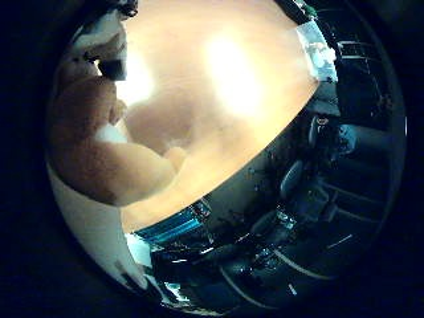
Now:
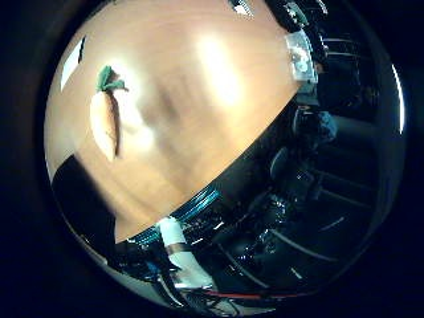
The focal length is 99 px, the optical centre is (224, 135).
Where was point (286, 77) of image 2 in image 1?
[302, 73]
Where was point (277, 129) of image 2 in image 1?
[291, 139]
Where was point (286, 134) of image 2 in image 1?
[301, 145]
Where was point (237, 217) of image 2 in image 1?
[238, 236]
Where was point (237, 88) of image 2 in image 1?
[226, 64]
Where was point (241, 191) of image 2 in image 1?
[247, 207]
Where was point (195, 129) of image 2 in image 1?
[142, 125]
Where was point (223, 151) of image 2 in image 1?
[196, 169]
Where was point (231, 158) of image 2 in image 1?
[213, 180]
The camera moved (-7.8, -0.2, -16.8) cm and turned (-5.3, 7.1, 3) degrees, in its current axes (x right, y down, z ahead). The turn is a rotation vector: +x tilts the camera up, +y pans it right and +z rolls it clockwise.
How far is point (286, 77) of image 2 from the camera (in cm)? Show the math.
Match in image 1: (302, 73)
Lens distortion: too large to triangulate
Depth by eye ≈ 57.2 cm
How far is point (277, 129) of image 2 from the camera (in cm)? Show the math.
Match in image 1: (291, 139)
Lens distortion: too large to triangulate
Depth by eye ≈ 210.5 cm
